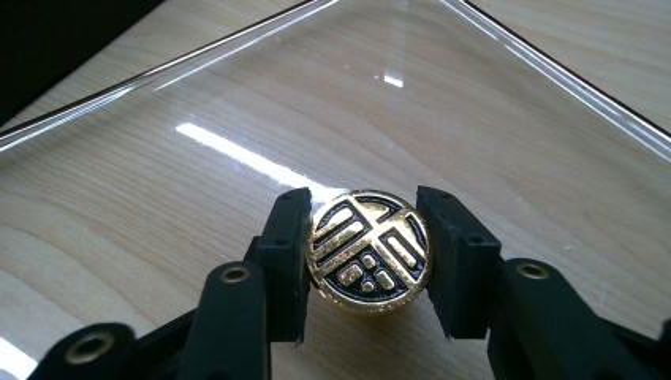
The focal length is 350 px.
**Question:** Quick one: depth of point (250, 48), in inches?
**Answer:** 6.9 in

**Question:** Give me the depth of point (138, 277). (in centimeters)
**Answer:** 12.0 cm

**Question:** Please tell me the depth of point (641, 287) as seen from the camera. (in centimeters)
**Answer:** 12.0 cm

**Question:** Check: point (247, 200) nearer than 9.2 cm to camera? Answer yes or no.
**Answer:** no

